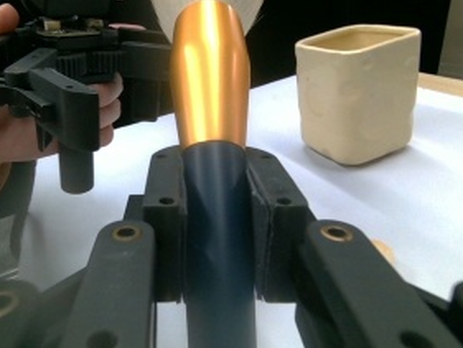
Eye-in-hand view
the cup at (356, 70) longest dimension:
136 mm
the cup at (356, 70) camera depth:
282 mm
